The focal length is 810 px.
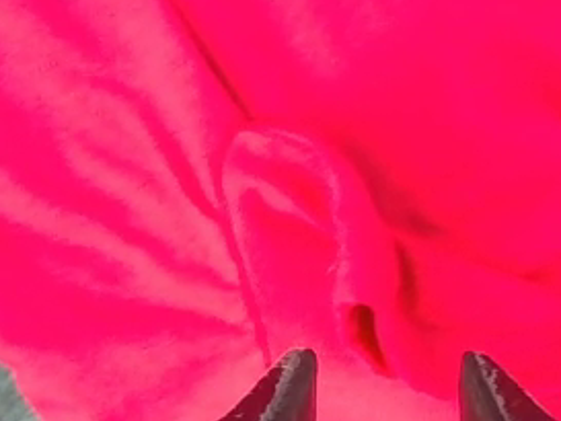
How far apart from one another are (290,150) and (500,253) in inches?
2.50

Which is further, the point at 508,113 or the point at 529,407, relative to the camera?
the point at 508,113

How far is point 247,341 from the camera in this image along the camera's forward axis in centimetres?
22.2

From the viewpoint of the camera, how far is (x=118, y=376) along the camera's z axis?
0.227 meters

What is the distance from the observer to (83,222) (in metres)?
0.231

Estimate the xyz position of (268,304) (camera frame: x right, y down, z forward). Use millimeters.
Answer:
(-3, 25, 217)

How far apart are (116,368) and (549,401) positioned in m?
0.119

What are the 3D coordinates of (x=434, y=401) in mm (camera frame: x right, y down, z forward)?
(43, 53, 218)

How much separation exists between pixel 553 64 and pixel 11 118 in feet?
0.488

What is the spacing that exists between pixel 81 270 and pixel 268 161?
0.061 m

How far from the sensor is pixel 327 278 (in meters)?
0.217

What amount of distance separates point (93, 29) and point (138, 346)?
87 mm

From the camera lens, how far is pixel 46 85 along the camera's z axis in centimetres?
23.1

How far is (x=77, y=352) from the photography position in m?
0.227

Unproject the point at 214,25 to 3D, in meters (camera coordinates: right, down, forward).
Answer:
(-0.017, -0.050, 0.225)

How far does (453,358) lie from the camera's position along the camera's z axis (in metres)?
0.215

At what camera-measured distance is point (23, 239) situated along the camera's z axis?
0.234 m

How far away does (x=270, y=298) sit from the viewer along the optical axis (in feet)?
0.711

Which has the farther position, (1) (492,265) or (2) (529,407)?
(1) (492,265)

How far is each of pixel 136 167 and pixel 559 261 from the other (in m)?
0.119
